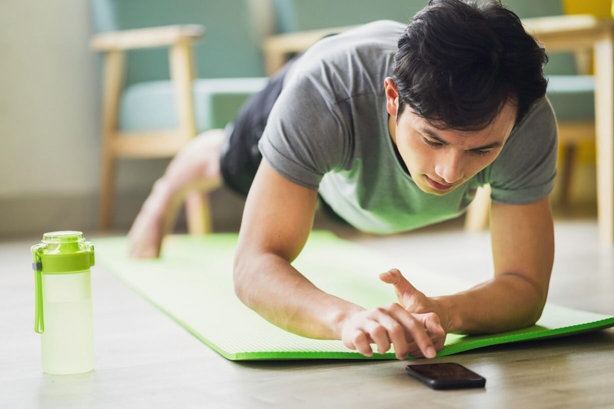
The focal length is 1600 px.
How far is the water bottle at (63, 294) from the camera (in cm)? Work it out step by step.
Opposite edges: (62, 231), (62, 375)
Actual span across the view ≈ 18.6 cm
Span in pixels = 375 − 231 = 144 px
Depth = focal length × actual span ÷ span in pixels = 1600 × 18.6 ÷ 144 = 206.7 cm
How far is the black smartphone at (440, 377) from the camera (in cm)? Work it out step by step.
Opposite edges: (405, 368), (485, 382)
Actual span across the view ≈ 10.2 cm
Span in pixels = √((485 − 405)² + (382 − 368)²) = 81 px
Depth = focal length × actual span ÷ span in pixels = 1600 × 10.2 ÷ 81 = 201.5 cm
